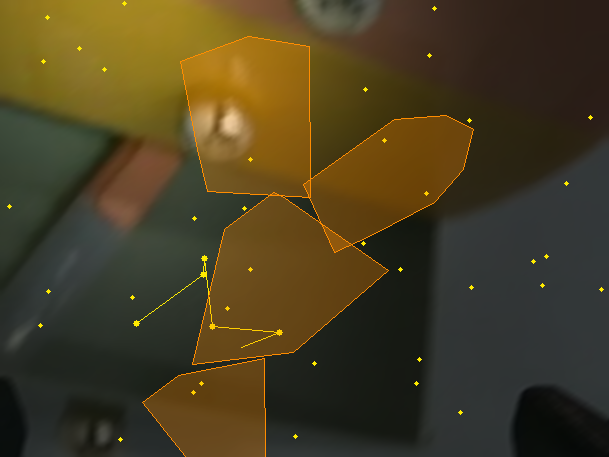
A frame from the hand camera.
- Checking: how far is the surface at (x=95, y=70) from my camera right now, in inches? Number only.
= 10.0
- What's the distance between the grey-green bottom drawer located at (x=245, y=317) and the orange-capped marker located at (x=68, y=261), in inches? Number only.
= 2.9
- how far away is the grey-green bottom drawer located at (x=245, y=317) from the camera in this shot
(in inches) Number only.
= 14.5
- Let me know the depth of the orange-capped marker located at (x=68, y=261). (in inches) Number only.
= 13.3
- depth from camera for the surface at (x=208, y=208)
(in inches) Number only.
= 14.9
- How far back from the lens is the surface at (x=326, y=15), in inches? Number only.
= 7.7
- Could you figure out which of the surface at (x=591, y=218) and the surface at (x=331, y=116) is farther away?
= surface at (x=591, y=218)
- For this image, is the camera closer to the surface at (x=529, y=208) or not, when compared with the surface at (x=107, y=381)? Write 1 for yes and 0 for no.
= 0
